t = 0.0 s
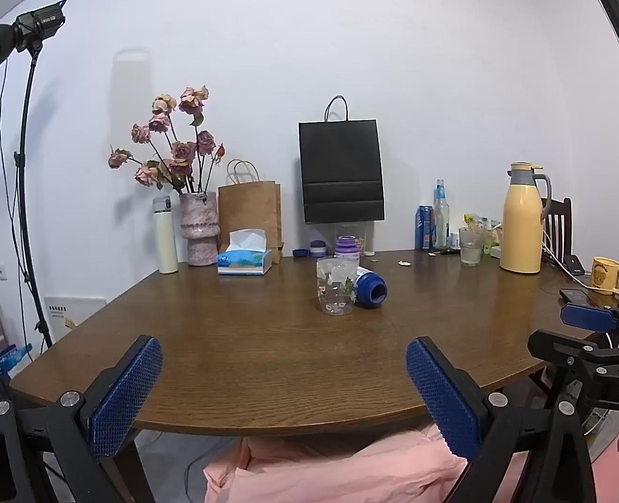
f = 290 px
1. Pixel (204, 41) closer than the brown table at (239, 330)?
No
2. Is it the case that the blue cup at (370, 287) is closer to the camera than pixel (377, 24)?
Yes
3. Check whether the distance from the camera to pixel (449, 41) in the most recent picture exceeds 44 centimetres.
Yes
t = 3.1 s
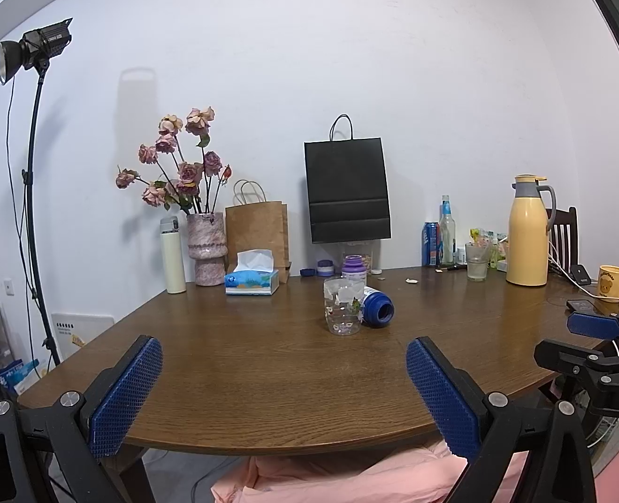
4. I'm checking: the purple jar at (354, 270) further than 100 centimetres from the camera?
No
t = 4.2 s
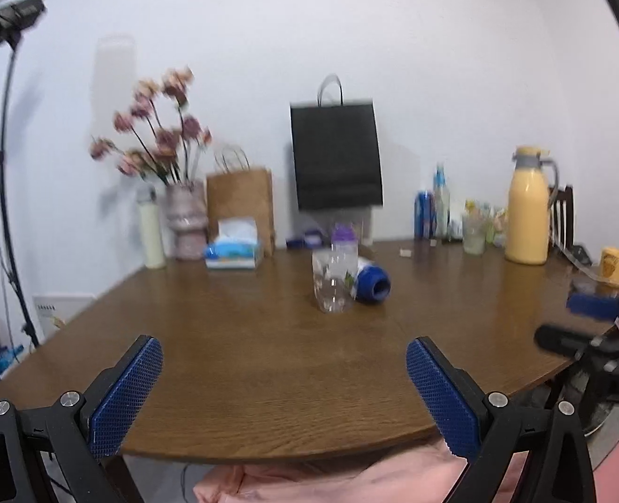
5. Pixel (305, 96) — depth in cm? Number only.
86.4
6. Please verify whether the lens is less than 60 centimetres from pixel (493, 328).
Yes
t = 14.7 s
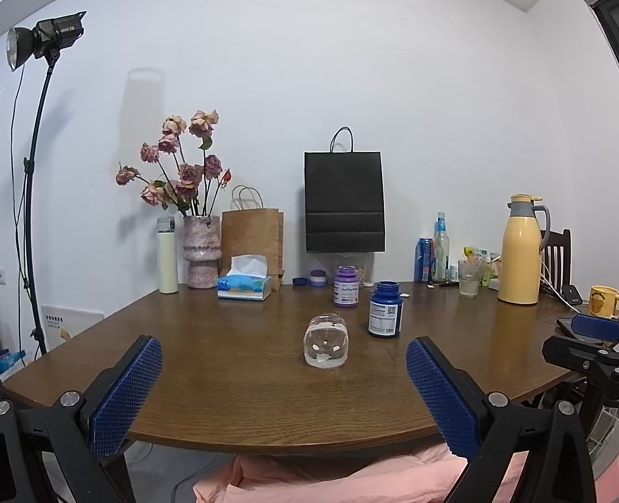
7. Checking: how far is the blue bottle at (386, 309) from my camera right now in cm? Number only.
49.8
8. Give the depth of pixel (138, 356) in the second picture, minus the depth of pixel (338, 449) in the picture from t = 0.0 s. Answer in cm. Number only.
-23.6
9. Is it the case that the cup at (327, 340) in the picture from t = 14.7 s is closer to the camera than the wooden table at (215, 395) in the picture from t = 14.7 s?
No
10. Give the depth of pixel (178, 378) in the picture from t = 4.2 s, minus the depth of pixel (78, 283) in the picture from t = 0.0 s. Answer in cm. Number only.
-66.5
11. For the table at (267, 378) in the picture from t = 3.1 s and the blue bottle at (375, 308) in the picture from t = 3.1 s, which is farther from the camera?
blue bottle
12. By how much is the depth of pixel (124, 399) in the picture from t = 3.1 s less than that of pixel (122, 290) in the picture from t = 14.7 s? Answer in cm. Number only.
89.5
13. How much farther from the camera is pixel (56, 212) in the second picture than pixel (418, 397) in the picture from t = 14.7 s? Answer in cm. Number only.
59.6
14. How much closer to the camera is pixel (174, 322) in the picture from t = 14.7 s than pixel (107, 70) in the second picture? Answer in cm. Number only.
29.6
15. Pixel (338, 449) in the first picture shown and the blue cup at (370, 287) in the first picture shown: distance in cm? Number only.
27.9
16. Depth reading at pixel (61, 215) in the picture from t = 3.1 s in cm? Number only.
90.8
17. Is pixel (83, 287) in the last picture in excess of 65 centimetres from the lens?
Yes
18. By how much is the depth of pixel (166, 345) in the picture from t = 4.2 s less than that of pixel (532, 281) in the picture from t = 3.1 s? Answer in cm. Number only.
28.4
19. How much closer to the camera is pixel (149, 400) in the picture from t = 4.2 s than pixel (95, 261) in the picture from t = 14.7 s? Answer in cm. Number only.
70.1
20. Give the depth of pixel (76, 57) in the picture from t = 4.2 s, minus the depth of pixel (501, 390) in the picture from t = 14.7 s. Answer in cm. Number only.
39.0
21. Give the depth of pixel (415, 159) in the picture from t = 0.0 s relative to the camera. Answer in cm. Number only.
100.4
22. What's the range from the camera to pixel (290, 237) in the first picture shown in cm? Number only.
101.1
